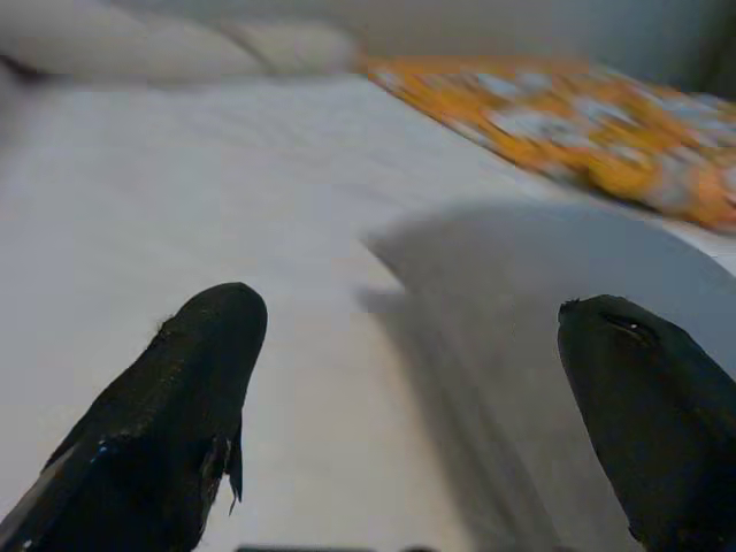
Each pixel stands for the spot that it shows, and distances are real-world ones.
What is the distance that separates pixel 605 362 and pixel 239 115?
870 mm

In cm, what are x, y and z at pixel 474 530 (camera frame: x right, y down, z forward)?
(6.3, 15.2, 28.5)

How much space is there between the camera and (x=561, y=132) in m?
0.898

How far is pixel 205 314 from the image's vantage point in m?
0.083

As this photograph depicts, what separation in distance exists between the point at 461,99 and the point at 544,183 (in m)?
0.383

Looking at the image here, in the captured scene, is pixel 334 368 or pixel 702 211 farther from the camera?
pixel 702 211

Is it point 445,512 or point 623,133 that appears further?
point 623,133

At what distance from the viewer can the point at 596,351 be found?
88 millimetres

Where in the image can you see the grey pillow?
[553, 298]

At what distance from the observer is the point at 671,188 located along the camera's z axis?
25.41 inches

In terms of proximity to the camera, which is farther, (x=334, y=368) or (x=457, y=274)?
(x=334, y=368)

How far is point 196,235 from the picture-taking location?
52.1 cm

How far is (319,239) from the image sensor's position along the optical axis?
53.6 cm

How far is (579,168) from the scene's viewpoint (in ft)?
2.352

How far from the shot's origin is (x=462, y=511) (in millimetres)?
294

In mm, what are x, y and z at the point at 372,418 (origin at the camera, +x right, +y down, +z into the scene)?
(1, 101, 345)

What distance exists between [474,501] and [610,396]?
0.249 meters

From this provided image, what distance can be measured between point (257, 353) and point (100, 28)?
1037mm
